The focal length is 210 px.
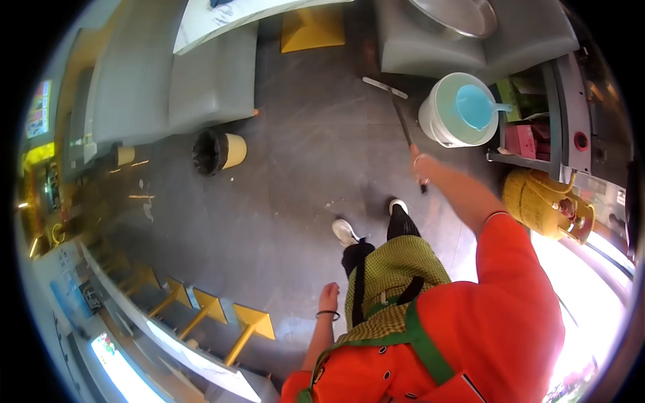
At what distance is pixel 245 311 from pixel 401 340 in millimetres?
1742

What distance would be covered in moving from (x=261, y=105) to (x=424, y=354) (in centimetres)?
129.7

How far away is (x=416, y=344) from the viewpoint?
0.579 ft

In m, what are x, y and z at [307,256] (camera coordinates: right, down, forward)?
(-0.140, 0.313, 1.316)

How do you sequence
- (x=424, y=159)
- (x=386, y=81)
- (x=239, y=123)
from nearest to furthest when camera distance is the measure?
(x=424, y=159) → (x=386, y=81) → (x=239, y=123)

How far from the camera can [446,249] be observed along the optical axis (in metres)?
1.094

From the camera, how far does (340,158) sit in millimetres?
1088

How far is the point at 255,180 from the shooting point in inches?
49.16

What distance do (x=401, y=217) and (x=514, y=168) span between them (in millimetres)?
750

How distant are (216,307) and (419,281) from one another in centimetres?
188.7

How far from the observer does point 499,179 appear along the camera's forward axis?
87.8 cm

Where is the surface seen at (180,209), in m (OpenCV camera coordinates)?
(-1.278, 0.007, 1.442)

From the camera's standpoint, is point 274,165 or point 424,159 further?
point 274,165

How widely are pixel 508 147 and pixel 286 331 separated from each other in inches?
81.91

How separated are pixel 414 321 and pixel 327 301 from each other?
1.199ft

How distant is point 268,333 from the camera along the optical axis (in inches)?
62.08

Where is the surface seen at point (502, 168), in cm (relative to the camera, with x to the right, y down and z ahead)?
(100.8, -23.2, 86.1)

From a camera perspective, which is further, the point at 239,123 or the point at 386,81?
the point at 239,123

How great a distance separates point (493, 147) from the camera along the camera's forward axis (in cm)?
82.6

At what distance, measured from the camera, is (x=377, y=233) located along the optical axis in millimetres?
1161

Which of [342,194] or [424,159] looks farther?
[342,194]

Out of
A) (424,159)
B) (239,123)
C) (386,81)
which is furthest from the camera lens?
(239,123)

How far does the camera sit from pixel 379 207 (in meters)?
1.123
